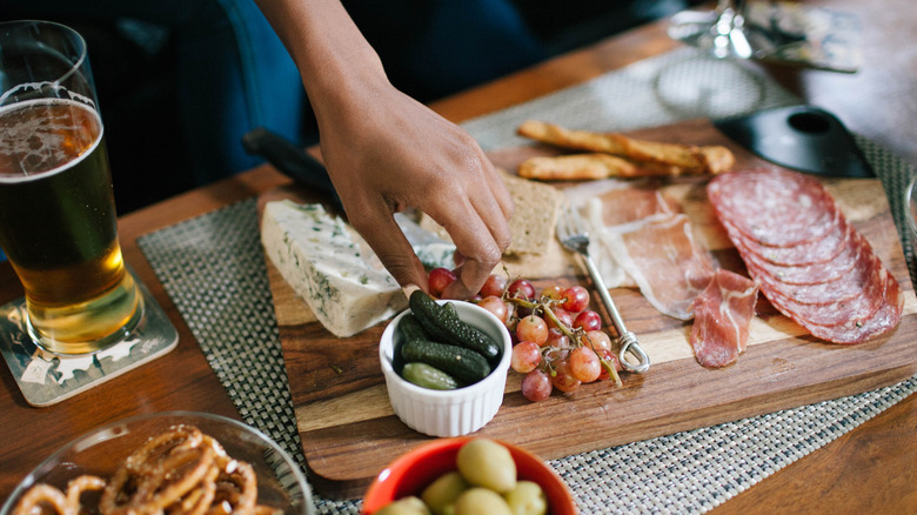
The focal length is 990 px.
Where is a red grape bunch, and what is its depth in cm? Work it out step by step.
Pixel: (547, 332)
Opposite edges: (434, 268), (620, 383)
Apparent size = sqrt((620 - 434)**2 + (383 - 268)**2) = 219 px
Actual size ~ 13.0 cm
Depth = focal length * actual size / apparent size = 990 * 13.0 / 219 = 58.8 cm
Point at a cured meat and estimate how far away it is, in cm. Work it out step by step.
Pixel: (807, 255)
Opposite edges: (722, 175), (887, 330)
Apparent size = sqrt((887 - 722)**2 + (330 - 175)**2) = 226 px
Actual size ~ 15.2 cm
Depth = focal length * actual size / apparent size = 990 * 15.2 / 226 = 66.6 cm
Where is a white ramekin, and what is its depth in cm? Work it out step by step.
Pixel: (448, 402)
Opposite edges: (397, 415), (511, 342)
Apparent size = sqrt((511 - 397)**2 + (415 - 342)**2) = 135 px
Actual size ~ 7.4 cm
Depth = focal length * actual size / apparent size = 990 * 7.4 / 135 = 54.3 cm
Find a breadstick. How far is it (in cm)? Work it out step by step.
Pixel: (633, 148)
Opposite edges: (517, 129), (731, 165)
Apparent size = sqrt((731 - 517)**2 + (165 - 129)**2) = 217 px
Actual size ~ 16.4 cm
Depth = focal length * actual size / apparent size = 990 * 16.4 / 217 = 74.8 cm
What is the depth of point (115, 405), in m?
0.581
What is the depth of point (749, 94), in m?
0.857
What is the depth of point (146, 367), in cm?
60.3
